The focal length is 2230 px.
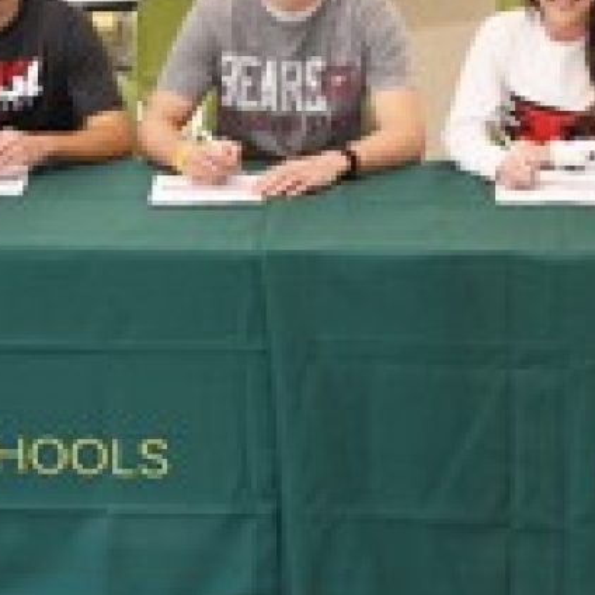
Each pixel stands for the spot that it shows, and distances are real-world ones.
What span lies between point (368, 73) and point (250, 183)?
600mm

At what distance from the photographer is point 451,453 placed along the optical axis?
147 inches

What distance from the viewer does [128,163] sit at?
4.36 metres

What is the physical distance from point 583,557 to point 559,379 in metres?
0.33

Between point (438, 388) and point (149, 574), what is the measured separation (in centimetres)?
62

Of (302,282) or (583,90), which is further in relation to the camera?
(583,90)

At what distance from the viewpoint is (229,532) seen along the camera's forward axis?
384cm

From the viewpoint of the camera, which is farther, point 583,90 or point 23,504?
point 583,90

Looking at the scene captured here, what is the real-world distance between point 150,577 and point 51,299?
0.53 m

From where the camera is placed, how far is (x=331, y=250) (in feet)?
11.8

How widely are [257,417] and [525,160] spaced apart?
0.70 metres

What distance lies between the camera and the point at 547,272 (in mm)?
3600

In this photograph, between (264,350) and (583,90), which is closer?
(264,350)

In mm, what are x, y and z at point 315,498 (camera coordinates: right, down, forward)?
(30, 336, 3751)

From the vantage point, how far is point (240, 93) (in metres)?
4.60

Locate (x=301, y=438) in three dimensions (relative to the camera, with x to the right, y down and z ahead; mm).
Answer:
(6, 233, 3708)

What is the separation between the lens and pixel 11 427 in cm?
382

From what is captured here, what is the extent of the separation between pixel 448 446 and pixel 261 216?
0.52m

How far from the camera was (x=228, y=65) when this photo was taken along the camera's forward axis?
459 cm

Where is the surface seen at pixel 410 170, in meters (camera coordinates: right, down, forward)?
(0.22, -0.24, 4.27)

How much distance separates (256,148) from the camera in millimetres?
4598
